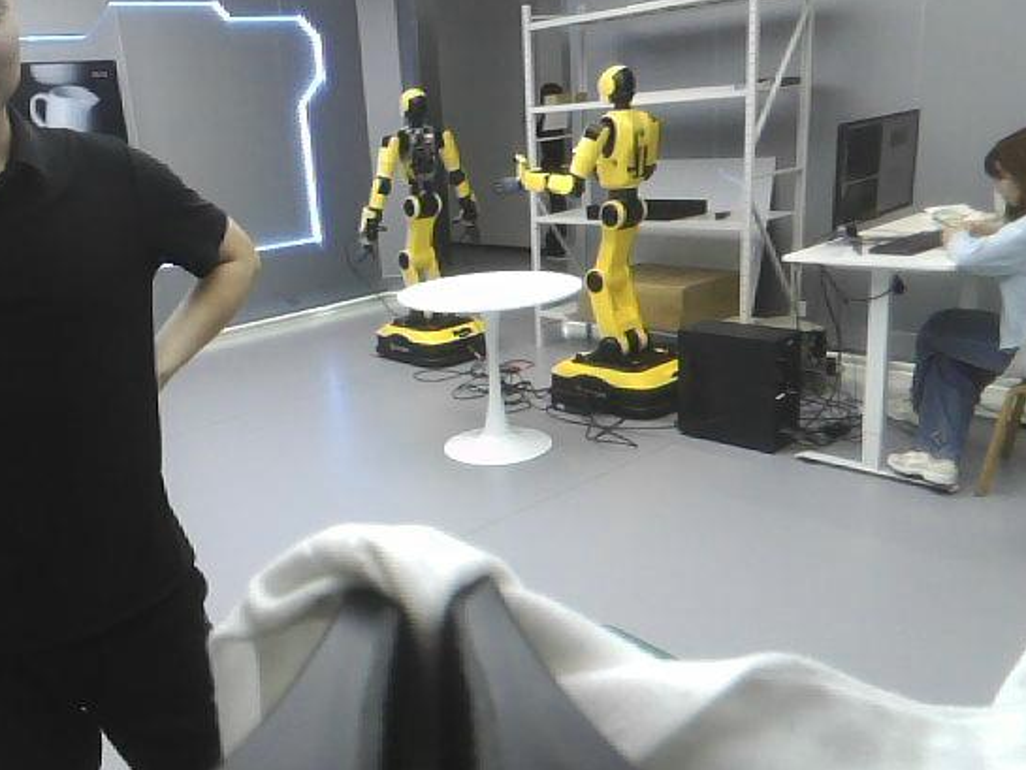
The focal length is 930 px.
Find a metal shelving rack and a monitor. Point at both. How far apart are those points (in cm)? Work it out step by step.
Metal shelving rack: at (526, 102), depth ≈ 508.6 cm
Monitor: at (872, 164), depth ≈ 324.7 cm
Offset in the image plane ≈ 127.3 cm
Depth offset = 508.6 − 324.7 = 183.9 cm
Straight-line distance = √(offset in the image plane² + depth offset²) = √(127.3² + 183.9²) = 223.7 cm
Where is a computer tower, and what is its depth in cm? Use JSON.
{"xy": [740, 381], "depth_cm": 386.4}
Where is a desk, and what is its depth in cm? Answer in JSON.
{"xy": [881, 255], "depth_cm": 316.1}
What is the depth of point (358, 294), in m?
6.384
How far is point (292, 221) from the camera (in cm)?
600.4
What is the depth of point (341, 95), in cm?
605.6
